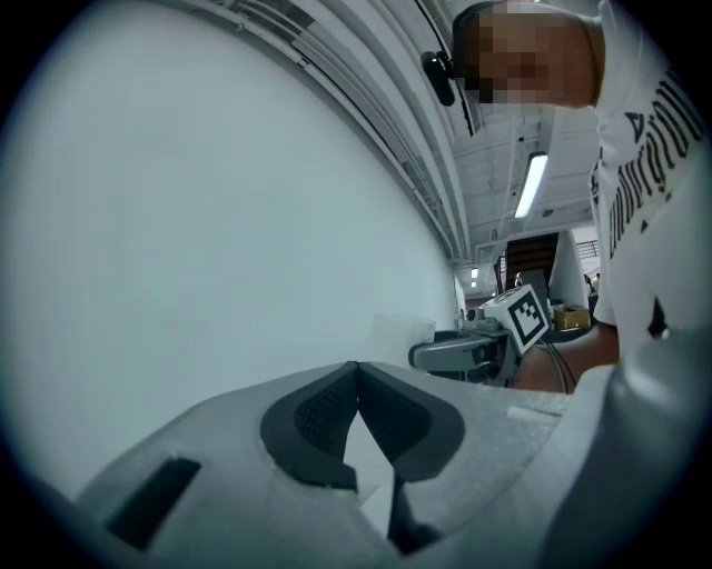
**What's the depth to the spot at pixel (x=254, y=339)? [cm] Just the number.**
35.2

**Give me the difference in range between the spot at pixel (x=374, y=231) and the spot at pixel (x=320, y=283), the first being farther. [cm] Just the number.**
35.2

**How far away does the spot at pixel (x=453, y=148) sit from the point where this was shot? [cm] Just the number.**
129.4

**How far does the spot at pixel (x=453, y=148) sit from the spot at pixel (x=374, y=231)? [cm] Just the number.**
144.6

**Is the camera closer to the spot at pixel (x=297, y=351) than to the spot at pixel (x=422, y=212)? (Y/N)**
Y

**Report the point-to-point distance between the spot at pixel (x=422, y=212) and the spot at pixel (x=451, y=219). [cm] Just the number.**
40.1

